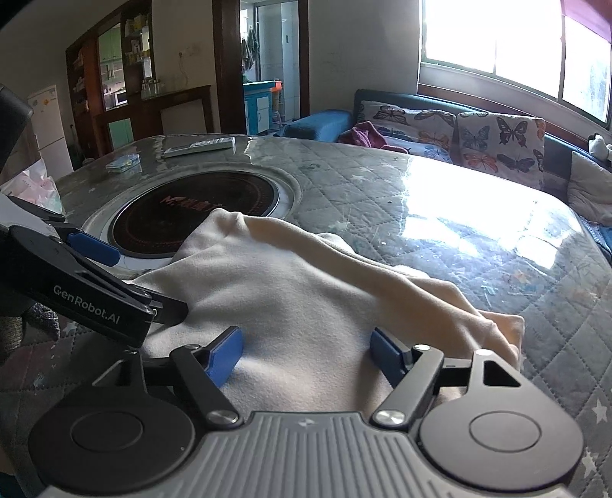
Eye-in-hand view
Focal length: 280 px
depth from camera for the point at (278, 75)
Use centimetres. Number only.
352.2

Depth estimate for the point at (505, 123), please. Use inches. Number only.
49.1

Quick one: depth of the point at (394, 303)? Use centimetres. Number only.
17.5

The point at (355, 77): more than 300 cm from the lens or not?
no

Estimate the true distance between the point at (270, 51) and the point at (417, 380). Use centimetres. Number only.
462.0

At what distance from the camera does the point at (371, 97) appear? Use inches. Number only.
63.6

